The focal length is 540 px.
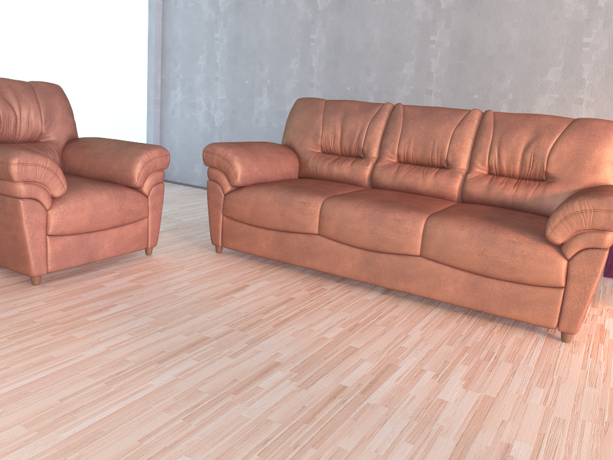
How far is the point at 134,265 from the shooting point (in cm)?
291

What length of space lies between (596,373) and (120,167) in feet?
7.99

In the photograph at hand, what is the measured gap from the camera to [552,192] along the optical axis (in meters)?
2.84

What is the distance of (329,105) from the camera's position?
11.8 feet

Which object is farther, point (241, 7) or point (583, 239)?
point (241, 7)

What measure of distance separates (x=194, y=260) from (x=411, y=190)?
4.31 feet

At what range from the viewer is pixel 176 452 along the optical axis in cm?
142

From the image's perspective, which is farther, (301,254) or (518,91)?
(518,91)

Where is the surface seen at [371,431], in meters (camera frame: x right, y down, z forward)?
(0.19, 0.59, 1.59)

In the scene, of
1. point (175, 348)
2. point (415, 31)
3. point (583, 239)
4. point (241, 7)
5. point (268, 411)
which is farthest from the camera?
point (241, 7)

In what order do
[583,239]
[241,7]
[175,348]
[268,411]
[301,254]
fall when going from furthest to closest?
1. [241,7]
2. [301,254]
3. [583,239]
4. [175,348]
5. [268,411]

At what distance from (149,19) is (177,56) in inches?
18.2

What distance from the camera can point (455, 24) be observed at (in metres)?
4.02

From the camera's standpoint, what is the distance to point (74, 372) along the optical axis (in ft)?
5.83

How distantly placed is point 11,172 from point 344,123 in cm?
196

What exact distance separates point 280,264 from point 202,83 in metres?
2.82

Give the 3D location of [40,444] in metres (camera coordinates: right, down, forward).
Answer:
(-0.69, 0.56, 1.41)

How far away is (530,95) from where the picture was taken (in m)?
3.83

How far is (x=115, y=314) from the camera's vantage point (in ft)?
7.41

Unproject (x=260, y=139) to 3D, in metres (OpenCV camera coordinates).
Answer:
(-0.43, -0.84, 5.05)

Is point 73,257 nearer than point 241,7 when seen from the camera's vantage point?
Yes

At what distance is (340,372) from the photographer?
6.31 ft

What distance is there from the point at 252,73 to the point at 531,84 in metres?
2.41
